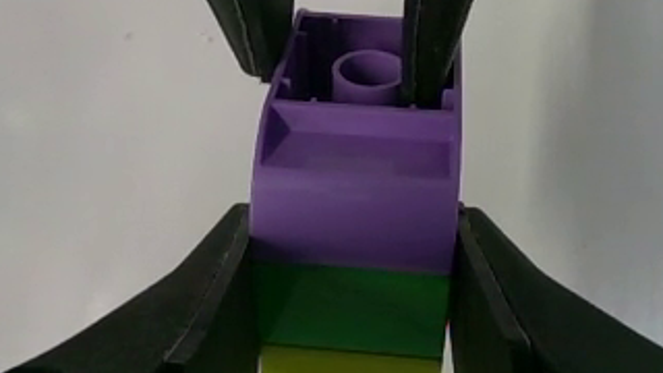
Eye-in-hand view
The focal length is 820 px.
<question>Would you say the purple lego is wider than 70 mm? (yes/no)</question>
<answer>No</answer>
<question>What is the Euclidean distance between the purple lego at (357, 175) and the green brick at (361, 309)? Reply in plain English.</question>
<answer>I'd say 24 mm.</answer>
